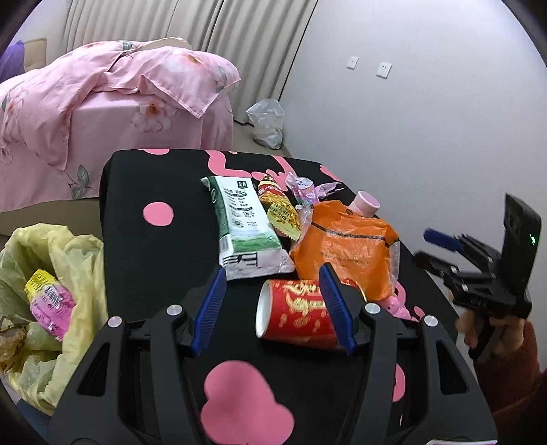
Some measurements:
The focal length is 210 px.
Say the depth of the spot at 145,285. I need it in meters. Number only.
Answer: 0.162
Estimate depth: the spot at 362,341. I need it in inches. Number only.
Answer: 2.4
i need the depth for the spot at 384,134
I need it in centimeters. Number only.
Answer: 82.0
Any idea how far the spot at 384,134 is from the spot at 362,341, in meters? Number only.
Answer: 1.006
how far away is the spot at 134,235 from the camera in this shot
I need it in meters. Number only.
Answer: 0.194
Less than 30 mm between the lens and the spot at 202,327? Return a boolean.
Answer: false
